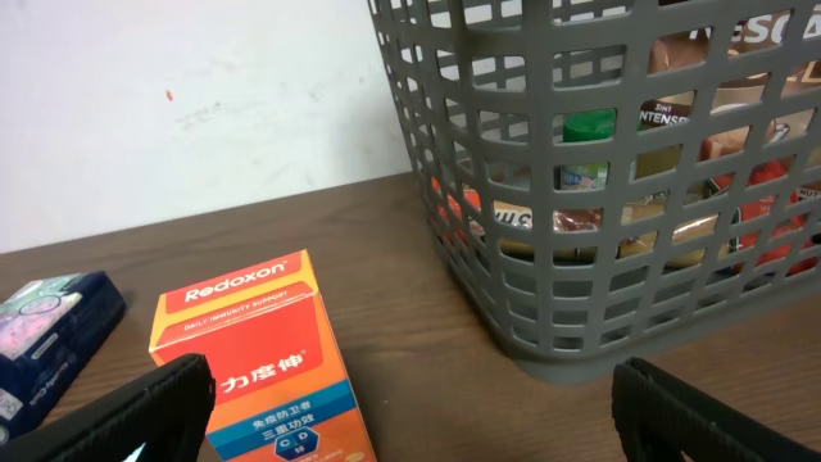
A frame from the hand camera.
Input: Were the photo reflected across its vertical midline, where would the basket near (634, 295) end up, left or right?
Output: Left
Input: Panning which way, left or right, would carry the basket near (634, 295) out of view before it ever reaches the centre?
Output: Left
